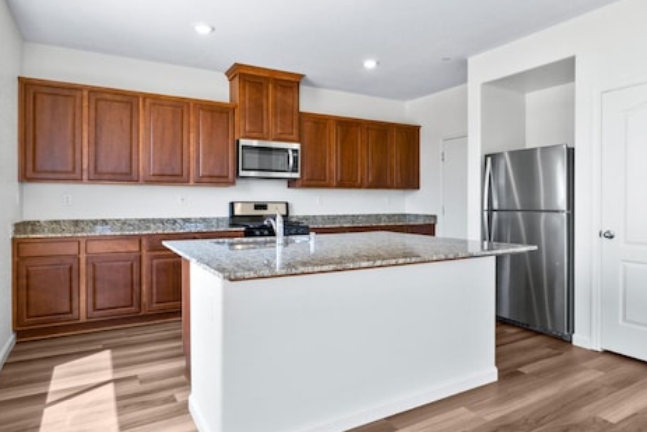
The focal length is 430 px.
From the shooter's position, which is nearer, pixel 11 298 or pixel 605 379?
pixel 605 379

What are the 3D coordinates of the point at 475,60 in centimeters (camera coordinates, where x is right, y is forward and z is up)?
(146, 411, 148)

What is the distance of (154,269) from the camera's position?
399 cm

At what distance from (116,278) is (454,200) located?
12.7 ft

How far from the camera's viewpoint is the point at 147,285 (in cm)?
396

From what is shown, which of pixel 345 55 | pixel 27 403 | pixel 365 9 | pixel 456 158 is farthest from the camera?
pixel 456 158

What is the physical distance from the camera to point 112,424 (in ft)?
7.05

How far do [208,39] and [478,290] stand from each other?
3011 mm

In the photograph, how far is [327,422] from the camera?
2037 millimetres

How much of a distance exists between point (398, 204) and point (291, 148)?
2.01 metres

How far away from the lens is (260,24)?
3.43 metres

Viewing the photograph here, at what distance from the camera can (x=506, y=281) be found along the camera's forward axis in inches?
155

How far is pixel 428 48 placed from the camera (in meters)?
3.94

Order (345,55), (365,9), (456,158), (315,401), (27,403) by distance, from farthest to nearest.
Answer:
(456,158) → (345,55) → (365,9) → (27,403) → (315,401)

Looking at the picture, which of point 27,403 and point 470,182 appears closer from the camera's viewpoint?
point 27,403

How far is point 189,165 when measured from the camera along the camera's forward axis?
4283 mm

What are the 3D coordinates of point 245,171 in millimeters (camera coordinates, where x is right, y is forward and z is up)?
(-812, 4484, 463)

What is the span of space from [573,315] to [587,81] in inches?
71.5

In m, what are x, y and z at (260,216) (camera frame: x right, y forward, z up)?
(-0.71, 4.89, 0.00)

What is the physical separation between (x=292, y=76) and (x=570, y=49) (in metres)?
2.63

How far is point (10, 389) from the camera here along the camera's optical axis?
2.56 meters

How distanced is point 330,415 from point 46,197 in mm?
3394

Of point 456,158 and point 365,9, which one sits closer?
point 365,9
